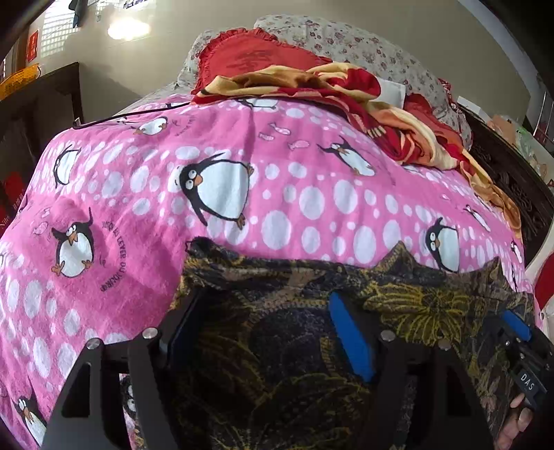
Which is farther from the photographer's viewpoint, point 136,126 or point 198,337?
point 136,126

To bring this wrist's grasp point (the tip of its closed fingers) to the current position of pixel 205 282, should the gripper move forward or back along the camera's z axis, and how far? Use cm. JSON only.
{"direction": "back", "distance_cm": 2.4}

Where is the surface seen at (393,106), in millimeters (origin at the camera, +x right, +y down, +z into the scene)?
(191, -198, 237)

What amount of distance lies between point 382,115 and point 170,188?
271 millimetres

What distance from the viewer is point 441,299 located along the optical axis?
0.10 m

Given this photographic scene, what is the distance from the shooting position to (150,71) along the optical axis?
2.485 feet

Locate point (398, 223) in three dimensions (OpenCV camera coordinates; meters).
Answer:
(0.093, -0.009, 0.131)

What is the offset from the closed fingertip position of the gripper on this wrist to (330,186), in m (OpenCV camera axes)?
(0.043, -0.068, 0.005)

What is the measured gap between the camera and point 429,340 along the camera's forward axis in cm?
9.3

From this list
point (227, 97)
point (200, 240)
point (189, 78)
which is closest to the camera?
point (200, 240)

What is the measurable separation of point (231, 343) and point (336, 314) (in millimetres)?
54

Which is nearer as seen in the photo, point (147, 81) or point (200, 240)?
point (200, 240)

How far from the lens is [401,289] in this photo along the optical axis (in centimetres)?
10.7

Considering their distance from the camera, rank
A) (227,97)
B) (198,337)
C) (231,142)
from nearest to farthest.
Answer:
1. (198,337)
2. (231,142)
3. (227,97)

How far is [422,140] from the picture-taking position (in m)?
0.20

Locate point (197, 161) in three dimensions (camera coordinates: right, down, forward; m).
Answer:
(-0.049, -0.052, 0.135)

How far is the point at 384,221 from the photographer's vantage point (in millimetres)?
131

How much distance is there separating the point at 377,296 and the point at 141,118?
265mm

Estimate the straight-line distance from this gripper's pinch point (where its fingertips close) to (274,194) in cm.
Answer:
6.1

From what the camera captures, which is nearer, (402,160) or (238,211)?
(238,211)

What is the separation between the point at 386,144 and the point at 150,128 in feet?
0.83

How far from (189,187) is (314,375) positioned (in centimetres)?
13.2

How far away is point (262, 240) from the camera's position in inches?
4.92

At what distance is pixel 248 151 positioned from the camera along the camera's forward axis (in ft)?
0.47

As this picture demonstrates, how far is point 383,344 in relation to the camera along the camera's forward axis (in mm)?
64

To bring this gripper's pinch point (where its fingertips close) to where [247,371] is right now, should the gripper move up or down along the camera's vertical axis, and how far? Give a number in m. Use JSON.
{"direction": "down", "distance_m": 0.031}

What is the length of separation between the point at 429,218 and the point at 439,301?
0.07m
